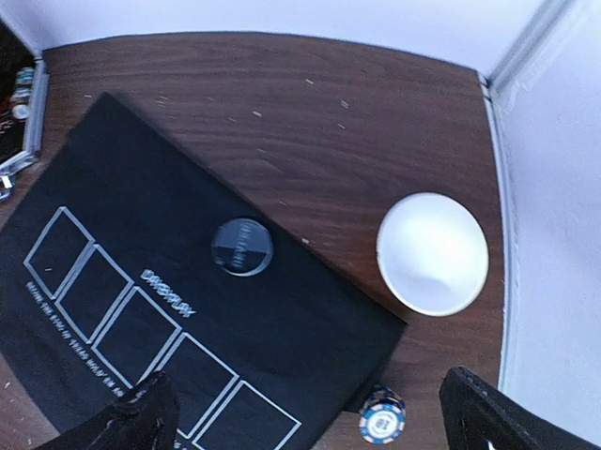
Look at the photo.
Depth check: which is nearer the camera, point <319, 35> or point <195, 339>? Use a full sentence.

Between point <195, 339> and point <319, 35>, the nearer to the camera turns out to be point <195, 339>.

Depth check: which is nearer the camera, point <368, 410> or point <351, 385>? Use a full sentence.

Between point <368, 410> and point <351, 385>, the one more in the foreground is point <368, 410>.

Let me know whether point <533, 355> is farther from the camera than 20 cm.

Yes

Depth reading at point <413, 433>? Use a full sentence.

The camera sees point <413, 433> at a depth of 28.0 cm.

